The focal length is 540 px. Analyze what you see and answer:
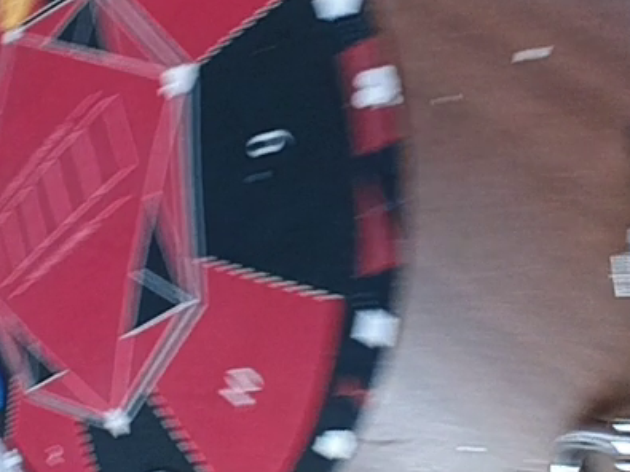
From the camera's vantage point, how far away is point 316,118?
21.7cm

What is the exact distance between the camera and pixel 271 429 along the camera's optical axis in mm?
242

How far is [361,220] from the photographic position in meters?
0.210

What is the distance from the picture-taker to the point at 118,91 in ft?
0.922

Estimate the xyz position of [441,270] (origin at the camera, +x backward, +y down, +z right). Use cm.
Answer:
(-19.7, 1.3, 4.7)

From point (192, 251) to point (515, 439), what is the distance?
168mm

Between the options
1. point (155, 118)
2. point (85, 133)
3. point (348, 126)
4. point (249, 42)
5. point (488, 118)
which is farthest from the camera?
point (85, 133)

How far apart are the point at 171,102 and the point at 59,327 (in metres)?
0.171

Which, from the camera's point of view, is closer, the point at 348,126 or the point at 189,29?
the point at 348,126

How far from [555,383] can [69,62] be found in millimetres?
318

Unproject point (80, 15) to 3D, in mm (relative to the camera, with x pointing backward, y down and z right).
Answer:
(-300, -136, -150)

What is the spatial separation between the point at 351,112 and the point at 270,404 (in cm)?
13.4

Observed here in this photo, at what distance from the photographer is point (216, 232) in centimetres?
24.9

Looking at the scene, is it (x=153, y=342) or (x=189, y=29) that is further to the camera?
(x=153, y=342)

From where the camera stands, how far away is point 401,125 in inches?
7.93

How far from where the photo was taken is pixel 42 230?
329mm

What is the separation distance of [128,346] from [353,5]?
0.699 ft

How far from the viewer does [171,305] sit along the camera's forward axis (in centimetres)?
26.8

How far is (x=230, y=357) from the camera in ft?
0.821

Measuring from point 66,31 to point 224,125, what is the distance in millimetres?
159

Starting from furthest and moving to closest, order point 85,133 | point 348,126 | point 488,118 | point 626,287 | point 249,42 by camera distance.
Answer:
point 85,133, point 249,42, point 348,126, point 488,118, point 626,287

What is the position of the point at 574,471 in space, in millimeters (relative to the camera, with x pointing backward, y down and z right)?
(-168, 87, 92)

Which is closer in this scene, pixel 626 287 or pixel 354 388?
pixel 626 287
